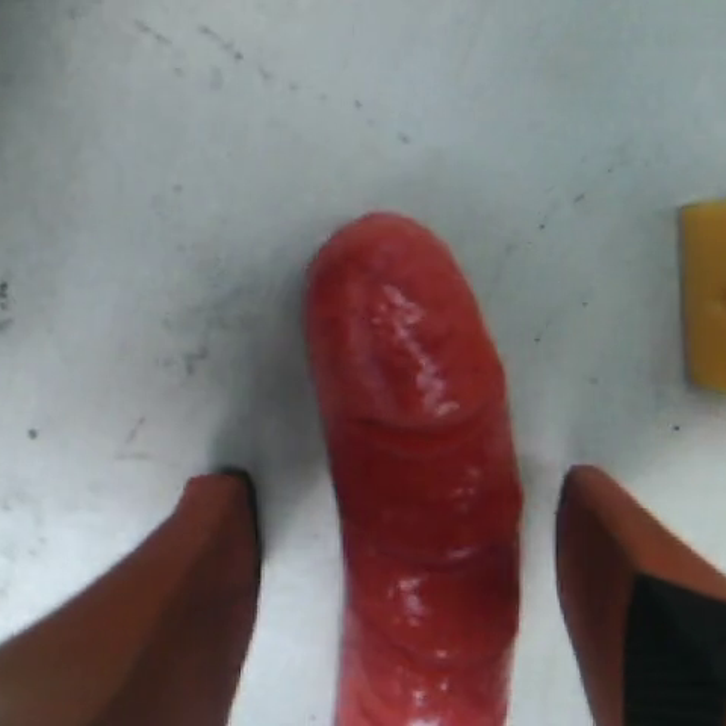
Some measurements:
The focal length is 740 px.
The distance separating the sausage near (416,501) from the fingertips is 2.1 centimetres.
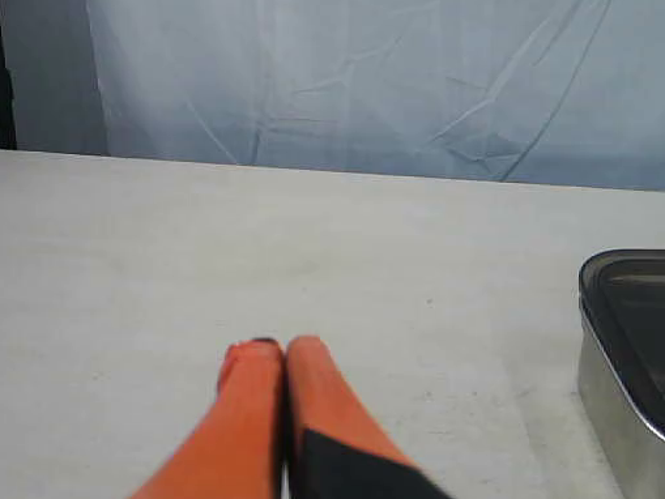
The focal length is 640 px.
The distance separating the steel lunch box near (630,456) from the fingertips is 28.0 centimetres.
